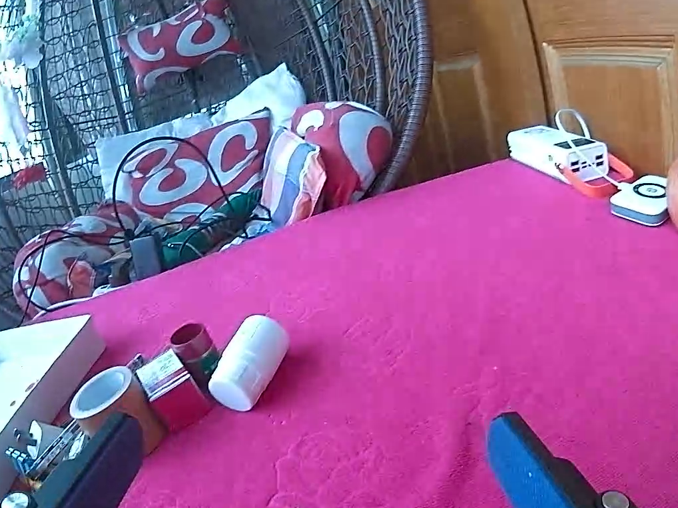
Operator: To put the wooden panelling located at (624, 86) dead centre, is aiming the camera a bit more to the right the correct fix?
Robot: Yes.
Operator: If someone viewed this photo upside down, would the wooden panelling look higher than the white bottle located at (254, 353) to them?
Robot: No.
Operator: If this photo were placed immediately to the left of another photo, would the wooden panelling be closer to the join than to this photo's outer edge?
Robot: Yes.
